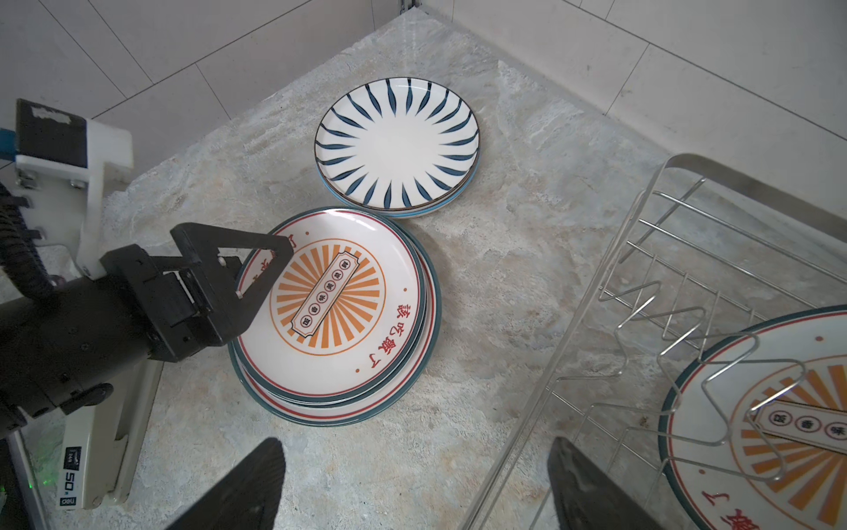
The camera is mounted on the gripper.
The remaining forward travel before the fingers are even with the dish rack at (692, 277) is 22 centimetres.
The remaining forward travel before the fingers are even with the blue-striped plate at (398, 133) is 36 centimetres.
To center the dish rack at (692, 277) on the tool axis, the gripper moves 30 centimetres right and 5 centimetres down.
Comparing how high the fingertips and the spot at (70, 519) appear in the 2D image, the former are higher.
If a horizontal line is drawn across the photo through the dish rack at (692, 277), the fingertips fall below it.
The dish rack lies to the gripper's right.
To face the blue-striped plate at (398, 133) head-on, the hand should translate 1 centimetre left and 8 centimetres up.
